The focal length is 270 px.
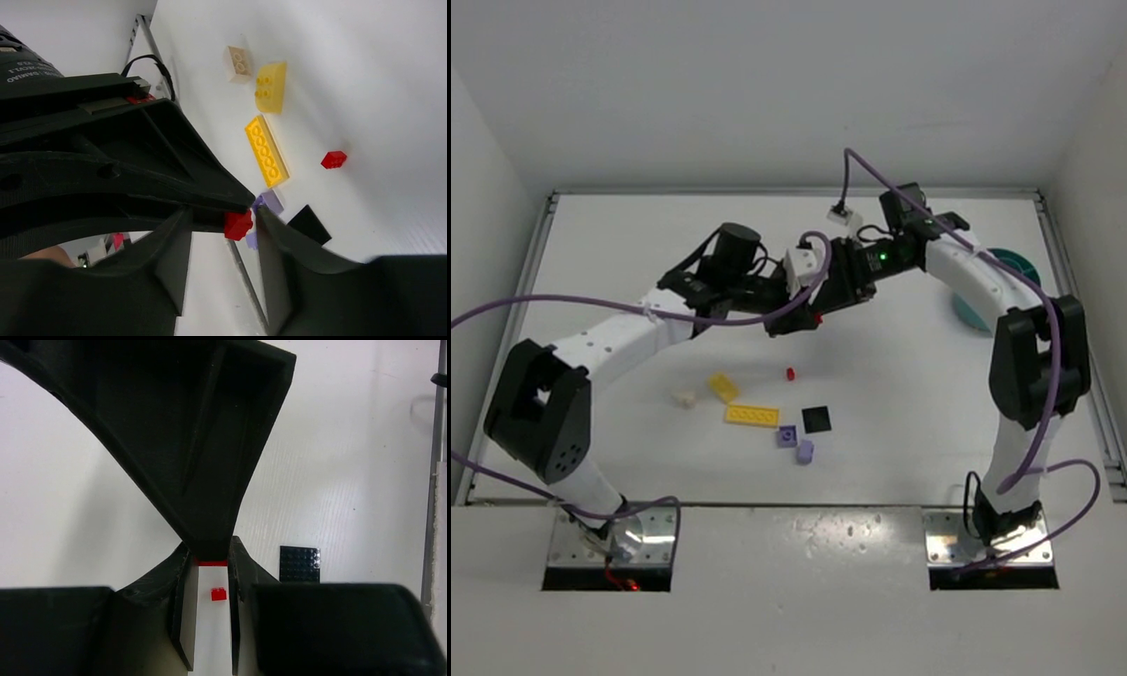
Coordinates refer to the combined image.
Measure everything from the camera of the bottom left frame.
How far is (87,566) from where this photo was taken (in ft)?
0.987

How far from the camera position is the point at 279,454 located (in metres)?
0.343

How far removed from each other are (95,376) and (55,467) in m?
0.299

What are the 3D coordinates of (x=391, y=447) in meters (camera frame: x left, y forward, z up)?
(-0.218, 0.356, 0.080)

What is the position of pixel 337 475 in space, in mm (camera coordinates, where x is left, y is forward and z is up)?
(-139, 342, 41)

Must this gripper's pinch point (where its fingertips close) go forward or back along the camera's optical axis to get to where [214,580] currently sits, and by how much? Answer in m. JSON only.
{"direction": "forward", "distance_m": 0.157}

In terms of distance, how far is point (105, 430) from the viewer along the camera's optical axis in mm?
76

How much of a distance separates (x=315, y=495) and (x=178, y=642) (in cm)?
29.5

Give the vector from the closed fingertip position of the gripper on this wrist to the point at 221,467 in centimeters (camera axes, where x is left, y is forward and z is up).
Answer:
(-0.5, -5.0, 3.3)

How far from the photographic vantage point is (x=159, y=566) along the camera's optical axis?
0.099 m

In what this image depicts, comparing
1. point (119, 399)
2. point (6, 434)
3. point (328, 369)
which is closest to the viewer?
point (119, 399)

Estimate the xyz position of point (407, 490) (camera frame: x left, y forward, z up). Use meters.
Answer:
(-0.231, 0.345, 0.022)

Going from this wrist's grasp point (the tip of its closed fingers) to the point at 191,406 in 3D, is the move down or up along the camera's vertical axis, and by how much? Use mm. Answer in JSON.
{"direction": "up", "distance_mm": 51}

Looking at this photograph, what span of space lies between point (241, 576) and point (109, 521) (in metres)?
0.264

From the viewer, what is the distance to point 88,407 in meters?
0.071

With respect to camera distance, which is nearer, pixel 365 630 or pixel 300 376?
pixel 365 630

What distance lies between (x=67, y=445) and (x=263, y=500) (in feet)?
0.803

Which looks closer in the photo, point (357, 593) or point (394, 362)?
point (357, 593)

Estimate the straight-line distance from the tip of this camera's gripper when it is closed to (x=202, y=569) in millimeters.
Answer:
168

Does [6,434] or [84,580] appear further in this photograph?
[6,434]

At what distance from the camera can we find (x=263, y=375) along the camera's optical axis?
0.286ft

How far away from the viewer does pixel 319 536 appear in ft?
1.067

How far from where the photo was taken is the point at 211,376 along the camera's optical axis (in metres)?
0.080

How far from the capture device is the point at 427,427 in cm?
36.6

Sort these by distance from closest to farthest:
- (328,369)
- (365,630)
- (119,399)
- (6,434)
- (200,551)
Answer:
(365,630) < (119,399) < (200,551) < (6,434) < (328,369)

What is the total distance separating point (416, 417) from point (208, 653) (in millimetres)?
400

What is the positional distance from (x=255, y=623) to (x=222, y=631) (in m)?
0.287
